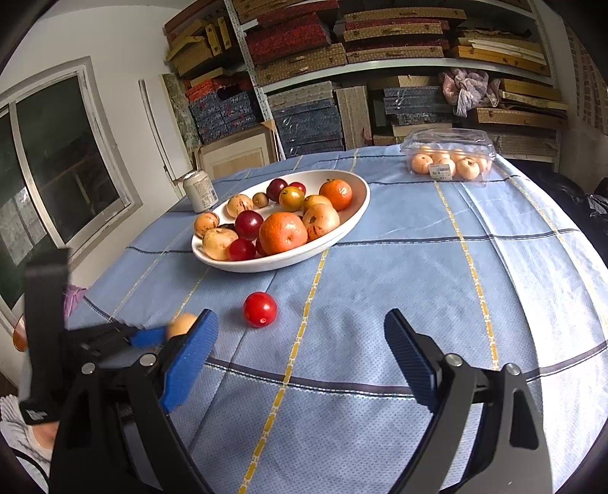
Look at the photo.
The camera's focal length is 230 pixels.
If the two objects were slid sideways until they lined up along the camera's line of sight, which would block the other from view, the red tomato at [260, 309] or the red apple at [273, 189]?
the red tomato

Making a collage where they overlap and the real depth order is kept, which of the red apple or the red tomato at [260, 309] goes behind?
the red apple

